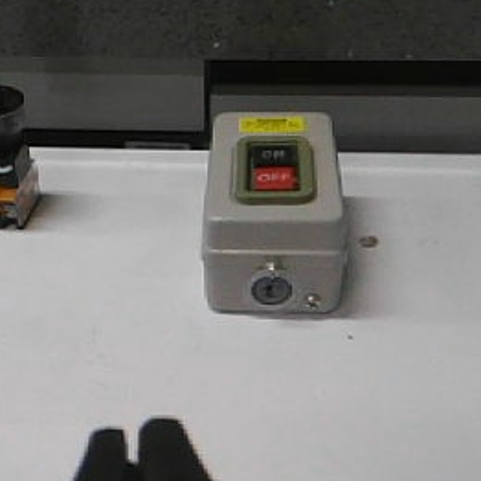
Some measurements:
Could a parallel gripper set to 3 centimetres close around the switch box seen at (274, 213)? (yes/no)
no
